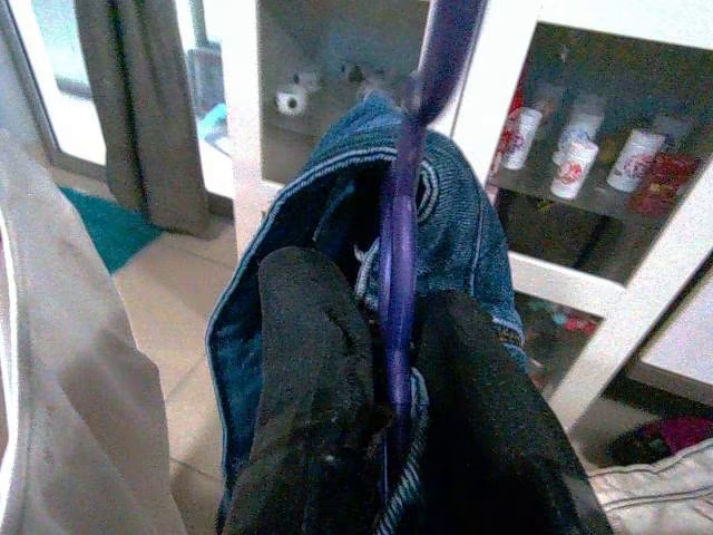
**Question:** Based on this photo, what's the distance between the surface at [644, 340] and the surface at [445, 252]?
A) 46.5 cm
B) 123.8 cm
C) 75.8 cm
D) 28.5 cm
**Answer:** C) 75.8 cm

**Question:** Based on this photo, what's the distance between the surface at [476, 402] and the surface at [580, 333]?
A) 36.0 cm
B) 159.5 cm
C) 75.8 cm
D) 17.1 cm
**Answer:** C) 75.8 cm

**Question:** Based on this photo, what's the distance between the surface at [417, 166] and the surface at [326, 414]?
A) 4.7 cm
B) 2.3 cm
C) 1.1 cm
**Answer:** A) 4.7 cm

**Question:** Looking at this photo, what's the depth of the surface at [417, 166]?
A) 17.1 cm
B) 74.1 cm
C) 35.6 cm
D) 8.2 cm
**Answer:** D) 8.2 cm

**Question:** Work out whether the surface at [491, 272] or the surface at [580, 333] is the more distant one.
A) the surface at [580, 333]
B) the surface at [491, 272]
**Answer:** A) the surface at [580, 333]

